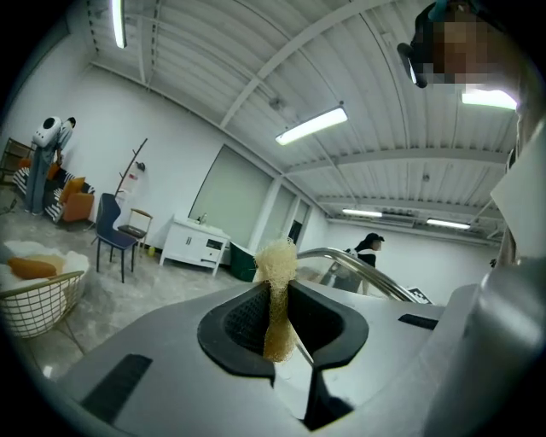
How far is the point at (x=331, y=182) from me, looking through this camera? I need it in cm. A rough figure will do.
327 cm
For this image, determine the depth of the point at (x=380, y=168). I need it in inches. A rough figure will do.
80 in
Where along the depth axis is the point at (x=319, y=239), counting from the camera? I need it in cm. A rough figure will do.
499 cm
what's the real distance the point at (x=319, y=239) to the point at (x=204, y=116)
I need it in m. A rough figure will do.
5.20 m
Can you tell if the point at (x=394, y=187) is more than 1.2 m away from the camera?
Yes
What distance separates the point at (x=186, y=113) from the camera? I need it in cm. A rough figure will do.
185 cm
